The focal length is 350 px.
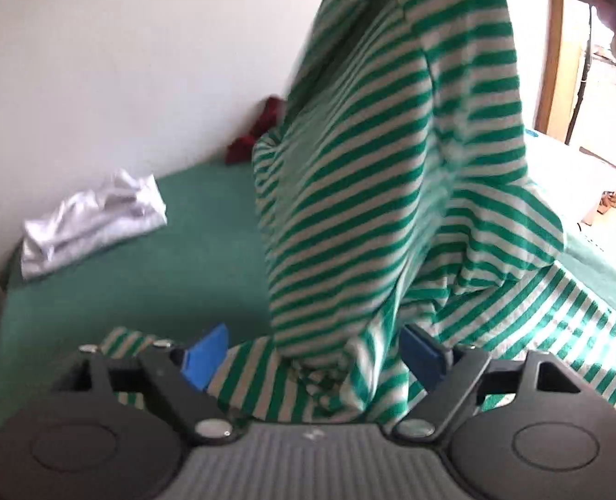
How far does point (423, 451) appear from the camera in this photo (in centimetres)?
5.2

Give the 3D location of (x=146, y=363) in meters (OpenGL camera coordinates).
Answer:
(-0.045, -0.031, -0.084)

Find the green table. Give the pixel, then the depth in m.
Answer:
(129, 279), 0.377 m

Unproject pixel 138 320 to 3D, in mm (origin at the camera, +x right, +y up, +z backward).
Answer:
(-179, -75, -328)

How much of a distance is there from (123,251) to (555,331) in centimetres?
52.1

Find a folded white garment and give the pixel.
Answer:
[92, 223]

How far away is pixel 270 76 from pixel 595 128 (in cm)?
241.5

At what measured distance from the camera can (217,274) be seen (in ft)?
1.233

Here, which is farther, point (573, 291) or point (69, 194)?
point (69, 194)

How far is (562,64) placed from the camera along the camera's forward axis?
936 millimetres

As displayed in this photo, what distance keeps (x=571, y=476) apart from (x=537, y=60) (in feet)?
4.629

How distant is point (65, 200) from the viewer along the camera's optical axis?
1.507ft

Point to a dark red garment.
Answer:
[255,131]

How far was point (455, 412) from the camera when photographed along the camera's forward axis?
64mm

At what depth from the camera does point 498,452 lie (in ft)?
0.157

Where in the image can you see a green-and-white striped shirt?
[394,196]

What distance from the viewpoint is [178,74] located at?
1.671ft

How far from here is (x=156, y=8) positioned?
41.9 centimetres

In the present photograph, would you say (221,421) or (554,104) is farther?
(554,104)

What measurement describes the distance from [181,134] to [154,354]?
0.569m

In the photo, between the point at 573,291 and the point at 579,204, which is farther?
the point at 579,204
